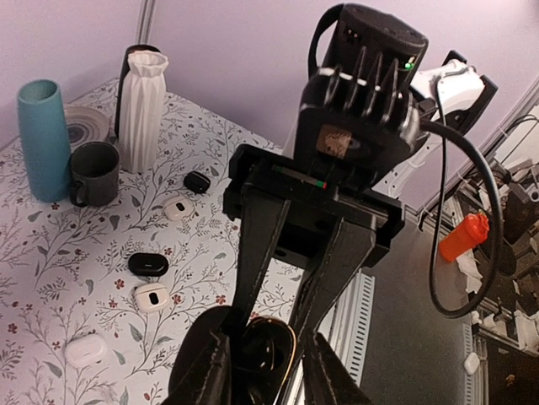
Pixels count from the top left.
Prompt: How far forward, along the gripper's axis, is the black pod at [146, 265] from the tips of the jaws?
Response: 27.3 centimetres.

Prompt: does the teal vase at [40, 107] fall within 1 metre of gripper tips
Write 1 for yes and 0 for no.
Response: 1

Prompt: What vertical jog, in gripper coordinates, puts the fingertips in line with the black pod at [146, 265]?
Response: 19.0 centimetres down.

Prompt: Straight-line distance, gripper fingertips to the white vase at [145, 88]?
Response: 44.8 centimetres.

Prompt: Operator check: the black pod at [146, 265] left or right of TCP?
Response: Left.

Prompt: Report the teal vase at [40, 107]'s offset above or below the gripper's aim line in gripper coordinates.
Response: 7.2 centimetres up.

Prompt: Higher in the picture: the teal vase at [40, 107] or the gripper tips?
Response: The teal vase at [40, 107].

